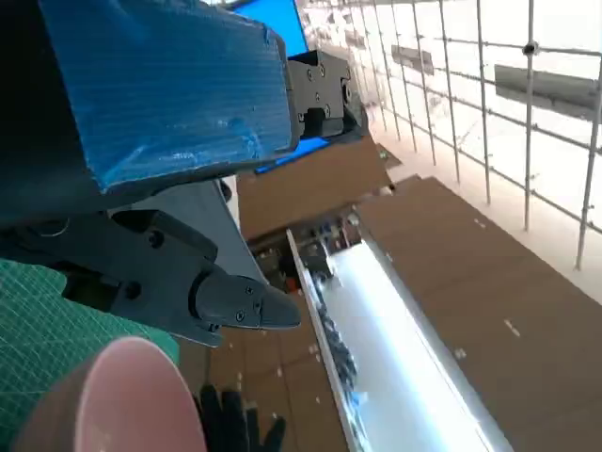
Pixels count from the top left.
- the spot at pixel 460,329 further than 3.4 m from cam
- no
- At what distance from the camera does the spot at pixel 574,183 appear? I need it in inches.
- around 104.7 in
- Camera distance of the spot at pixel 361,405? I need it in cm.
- around 232.7 cm
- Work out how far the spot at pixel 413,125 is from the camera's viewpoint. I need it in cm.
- around 457.0 cm
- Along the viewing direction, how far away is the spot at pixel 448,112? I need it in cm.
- around 384.6 cm
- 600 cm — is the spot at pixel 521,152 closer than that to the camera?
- yes
